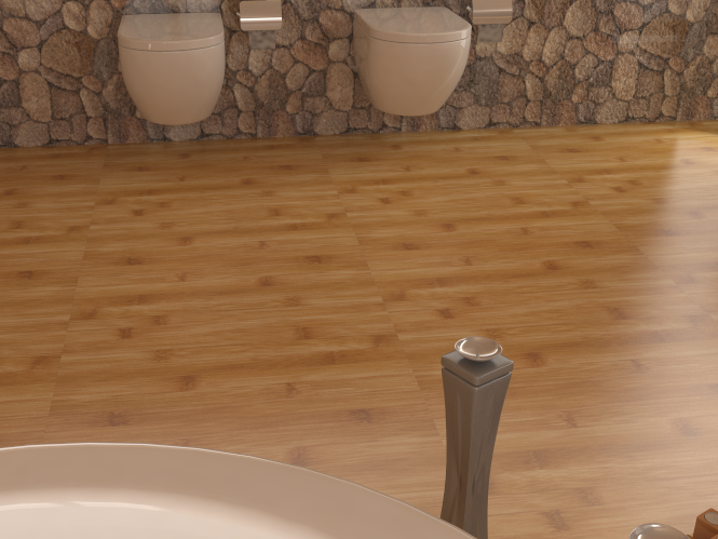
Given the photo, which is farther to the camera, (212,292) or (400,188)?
(400,188)

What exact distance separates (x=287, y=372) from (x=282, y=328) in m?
0.21

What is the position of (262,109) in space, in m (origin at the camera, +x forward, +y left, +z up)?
(3.83, 0.39, 0.64)

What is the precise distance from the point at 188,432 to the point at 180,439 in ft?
0.09

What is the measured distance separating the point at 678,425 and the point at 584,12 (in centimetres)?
227

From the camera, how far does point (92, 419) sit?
2.05 m

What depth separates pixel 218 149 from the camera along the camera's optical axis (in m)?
3.77

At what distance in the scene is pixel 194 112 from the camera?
3.42 meters

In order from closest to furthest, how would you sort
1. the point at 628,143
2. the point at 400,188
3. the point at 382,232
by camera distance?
the point at 382,232, the point at 400,188, the point at 628,143

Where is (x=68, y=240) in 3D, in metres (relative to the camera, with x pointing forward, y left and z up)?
(2.93, 0.90, 0.09)

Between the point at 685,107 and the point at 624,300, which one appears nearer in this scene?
the point at 624,300

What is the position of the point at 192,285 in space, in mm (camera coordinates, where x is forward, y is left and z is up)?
(2662, 466, -45)

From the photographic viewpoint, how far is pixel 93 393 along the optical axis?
2149mm

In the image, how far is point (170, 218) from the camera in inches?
122

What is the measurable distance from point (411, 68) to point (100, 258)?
1.29m

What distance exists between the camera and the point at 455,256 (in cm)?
287

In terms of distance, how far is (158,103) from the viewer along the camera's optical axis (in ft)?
10.9

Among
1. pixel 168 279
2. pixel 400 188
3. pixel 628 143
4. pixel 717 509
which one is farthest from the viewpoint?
pixel 628 143

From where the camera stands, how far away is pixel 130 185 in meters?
3.39

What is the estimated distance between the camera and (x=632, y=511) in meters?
1.83

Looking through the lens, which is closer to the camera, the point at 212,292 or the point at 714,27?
the point at 212,292

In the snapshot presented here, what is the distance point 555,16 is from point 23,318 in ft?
8.06

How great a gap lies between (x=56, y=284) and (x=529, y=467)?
143 cm
